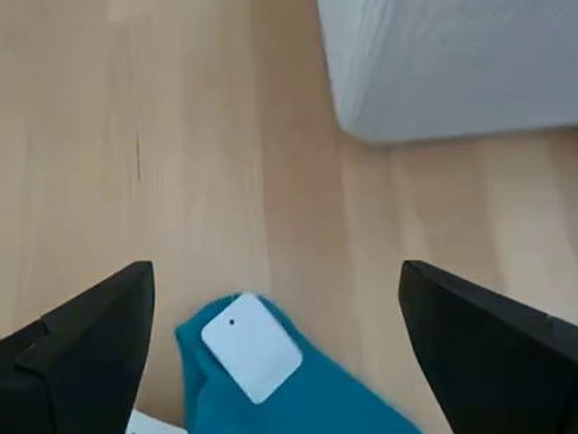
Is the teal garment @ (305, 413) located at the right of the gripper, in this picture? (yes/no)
yes

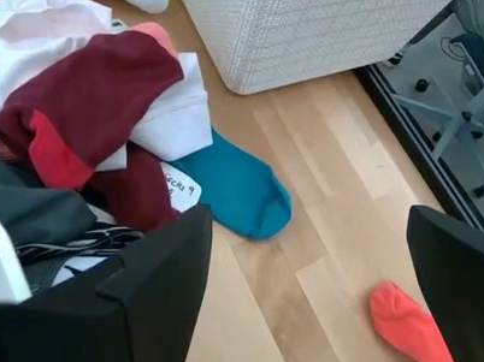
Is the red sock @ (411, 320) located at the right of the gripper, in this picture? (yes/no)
yes

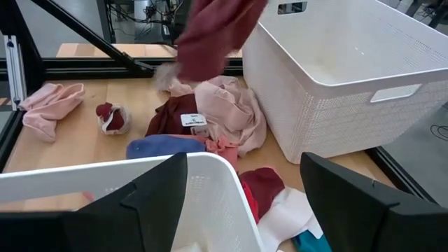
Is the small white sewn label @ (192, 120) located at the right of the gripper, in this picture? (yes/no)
no

